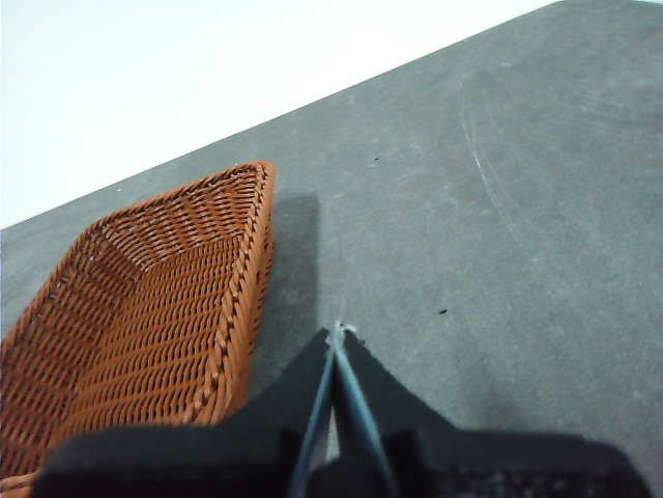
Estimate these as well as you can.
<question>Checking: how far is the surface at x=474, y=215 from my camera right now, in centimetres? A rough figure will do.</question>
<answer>35 centimetres.</answer>
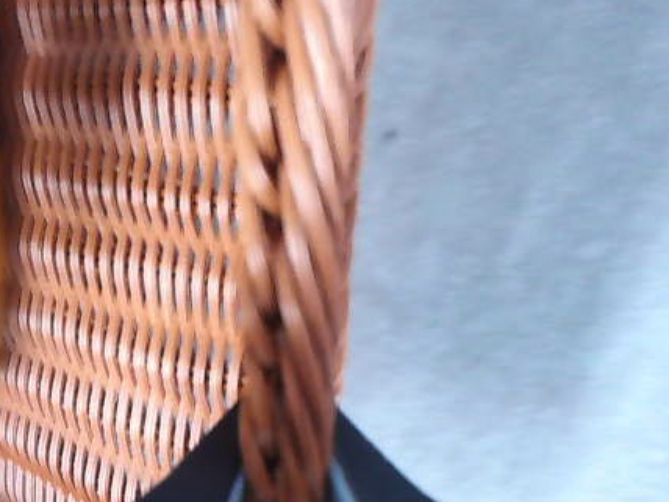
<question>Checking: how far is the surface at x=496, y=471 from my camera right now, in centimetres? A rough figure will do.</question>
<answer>29 centimetres.</answer>
